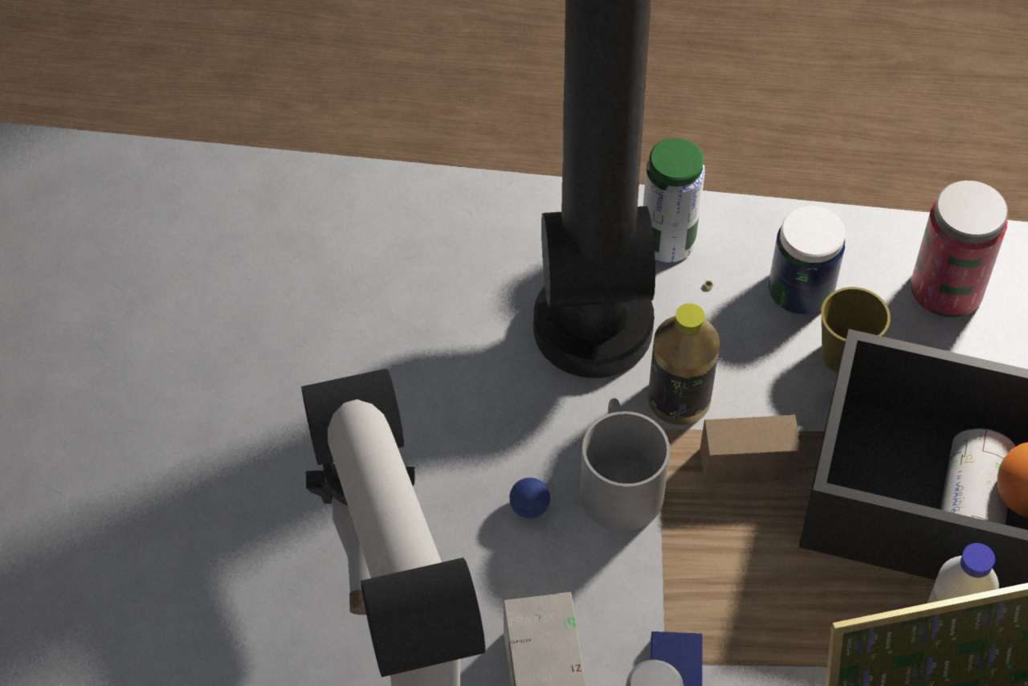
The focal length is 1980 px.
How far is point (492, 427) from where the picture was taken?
213.9 cm

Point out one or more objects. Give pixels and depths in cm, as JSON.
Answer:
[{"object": "ball", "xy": [529, 497], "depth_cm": 204.5}]

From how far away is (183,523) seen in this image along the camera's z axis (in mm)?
2073

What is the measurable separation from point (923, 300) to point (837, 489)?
0.347 m

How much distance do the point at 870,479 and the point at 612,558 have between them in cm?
29.1

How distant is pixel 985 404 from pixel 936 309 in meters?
0.159

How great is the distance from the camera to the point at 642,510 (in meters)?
2.039

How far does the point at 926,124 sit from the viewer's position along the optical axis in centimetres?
339.2

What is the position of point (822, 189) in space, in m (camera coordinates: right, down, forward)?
(0.517, -0.257, 3.313)

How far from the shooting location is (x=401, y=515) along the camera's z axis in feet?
5.024

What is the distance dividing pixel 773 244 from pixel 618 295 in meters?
0.287

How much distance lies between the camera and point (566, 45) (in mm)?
1842

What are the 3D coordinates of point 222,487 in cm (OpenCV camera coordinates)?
(-30.8, 15.3, 209.8)

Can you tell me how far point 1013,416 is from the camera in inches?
82.40

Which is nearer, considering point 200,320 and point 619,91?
point 619,91

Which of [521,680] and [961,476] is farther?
[961,476]

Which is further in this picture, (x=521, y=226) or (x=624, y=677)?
(x=521, y=226)

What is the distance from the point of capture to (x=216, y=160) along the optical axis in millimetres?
2347
